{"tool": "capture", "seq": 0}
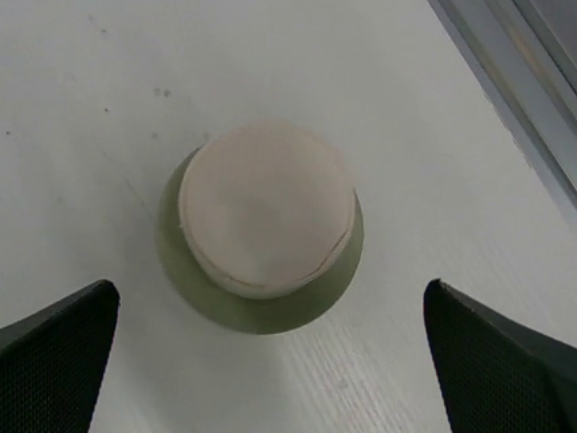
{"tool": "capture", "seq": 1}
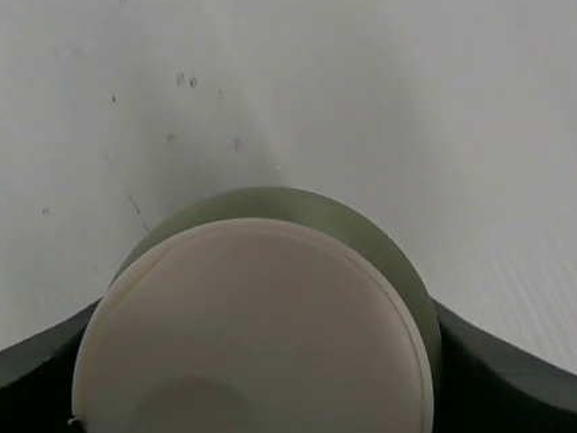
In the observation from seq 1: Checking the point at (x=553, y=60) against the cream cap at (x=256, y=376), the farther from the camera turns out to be the point at (x=553, y=60).
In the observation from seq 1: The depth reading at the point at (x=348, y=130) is 22 centimetres.
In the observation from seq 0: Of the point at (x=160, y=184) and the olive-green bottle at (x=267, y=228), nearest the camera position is the olive-green bottle at (x=267, y=228).
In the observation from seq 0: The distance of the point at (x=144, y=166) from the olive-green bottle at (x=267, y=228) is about 17 centimetres.
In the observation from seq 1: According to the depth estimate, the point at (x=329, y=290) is 8 centimetres from the camera.
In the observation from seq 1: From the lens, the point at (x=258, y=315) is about 8 centimetres away.
